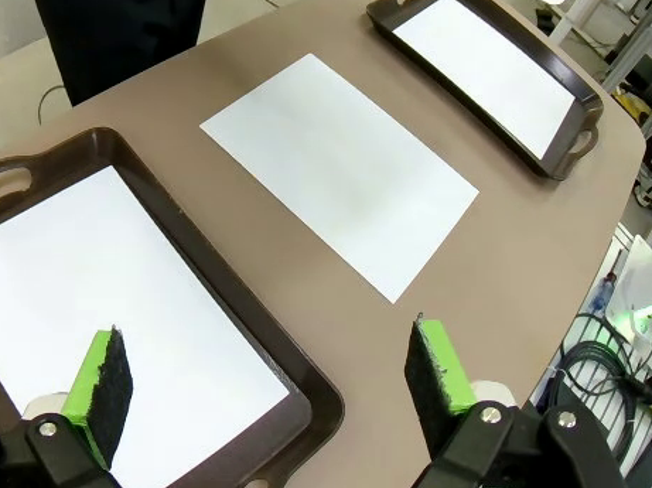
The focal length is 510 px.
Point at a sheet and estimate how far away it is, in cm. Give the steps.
Pixel: (330, 153)
Edge pixels: (259, 86), (436, 249)
Span in the image = √((436 − 259)² + (249 − 86)²) = 241 px
Actual span ≈ 29.4 cm
Distance = focal length × actual span ÷ span in the image = 510 × 29.4 ÷ 241 = 62.2 cm
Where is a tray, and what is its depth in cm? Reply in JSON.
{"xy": [266, 453], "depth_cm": 40.8}
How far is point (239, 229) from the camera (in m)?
0.529
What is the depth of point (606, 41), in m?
2.607
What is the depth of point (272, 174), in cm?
57.2
